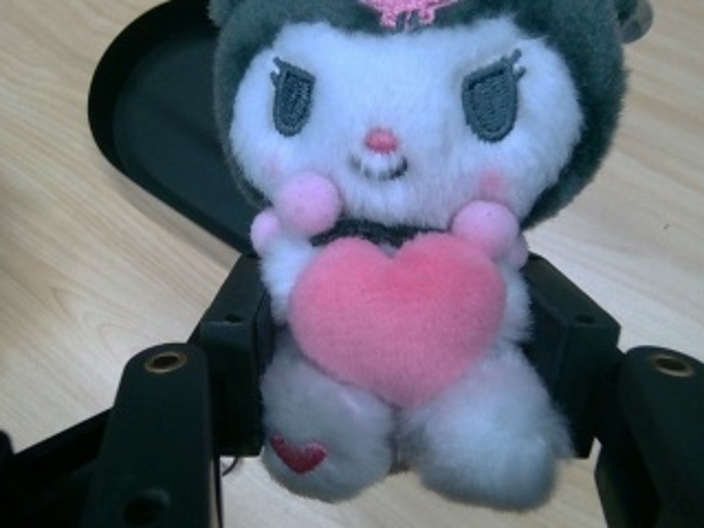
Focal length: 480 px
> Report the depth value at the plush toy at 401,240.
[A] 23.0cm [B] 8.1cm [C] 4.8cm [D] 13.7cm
B
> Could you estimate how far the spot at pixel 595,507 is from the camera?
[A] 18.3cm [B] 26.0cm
B
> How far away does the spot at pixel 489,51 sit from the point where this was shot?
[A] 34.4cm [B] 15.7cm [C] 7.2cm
C
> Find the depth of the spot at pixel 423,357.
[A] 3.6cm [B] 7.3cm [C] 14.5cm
B
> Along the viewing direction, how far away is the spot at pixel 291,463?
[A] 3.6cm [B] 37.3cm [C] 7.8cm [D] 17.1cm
C
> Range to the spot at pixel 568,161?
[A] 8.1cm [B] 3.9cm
A
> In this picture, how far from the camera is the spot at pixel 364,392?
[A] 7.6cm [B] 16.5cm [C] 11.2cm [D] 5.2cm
A
